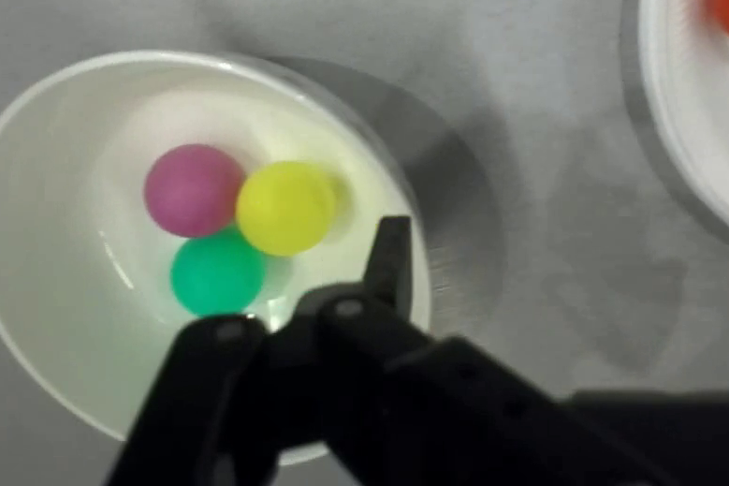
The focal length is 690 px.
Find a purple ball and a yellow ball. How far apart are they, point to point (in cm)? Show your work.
Purple ball: at (197, 175), depth ≈ 28.5 cm
Yellow ball: at (289, 194), depth ≈ 28.1 cm
Offset across the image ≈ 4.0 cm
Depth offset = 28.5 - 28.1 = 0.4 cm
Total distance = sqrt(offset across the image^2 + depth offset^2) = sqrt(4.0^2 + 0.4^2) = 4.0 cm
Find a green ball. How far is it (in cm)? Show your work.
Location: (218, 269)
Edges: (172, 288), (264, 259)
Size in the image = sqrt((264 - 172)^2 + (288 - 259)^2) = 96 px
True size ≈ 3.9 cm
Distance = focal length * true size / size in the image = 690 * 3.9 / 96 = 28.0 cm
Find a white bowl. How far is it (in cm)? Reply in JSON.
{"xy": [68, 248], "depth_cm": 30.0}
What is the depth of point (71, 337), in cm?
29.7
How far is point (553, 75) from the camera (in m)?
0.29
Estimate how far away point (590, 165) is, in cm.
30.0
